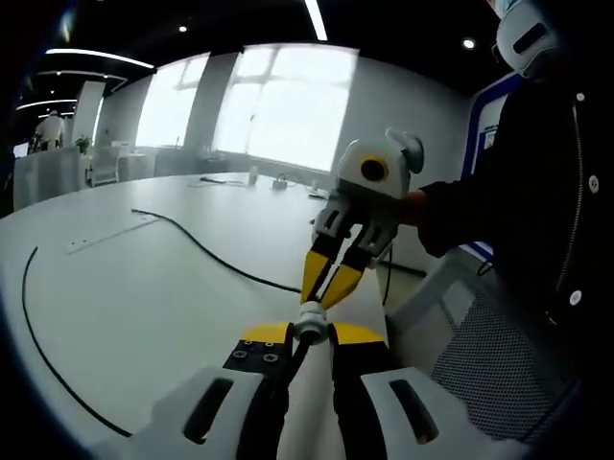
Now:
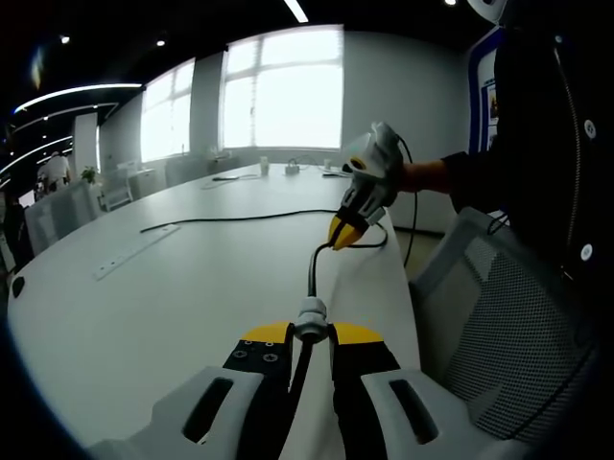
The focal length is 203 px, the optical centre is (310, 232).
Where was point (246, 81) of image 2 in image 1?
[252, 88]
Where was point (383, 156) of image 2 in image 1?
moved
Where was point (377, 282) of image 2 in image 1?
[353, 311]
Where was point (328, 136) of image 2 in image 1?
[321, 158]
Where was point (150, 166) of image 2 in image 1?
[142, 151]
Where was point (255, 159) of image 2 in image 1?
[245, 167]
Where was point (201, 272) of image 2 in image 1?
[173, 272]
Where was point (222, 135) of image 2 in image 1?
[218, 136]
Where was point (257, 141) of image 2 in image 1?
[251, 149]
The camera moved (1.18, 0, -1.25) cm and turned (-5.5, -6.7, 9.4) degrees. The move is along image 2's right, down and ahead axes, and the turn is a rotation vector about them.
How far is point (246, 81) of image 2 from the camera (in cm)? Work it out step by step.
Match in image 1: (252, 88)
Lens distortion: too large to triangulate
Depth ≈ 214.3 cm
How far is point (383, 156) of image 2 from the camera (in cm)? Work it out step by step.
Match in image 1: it moved, so can't triangulate
Depth ≈ 25.8 cm
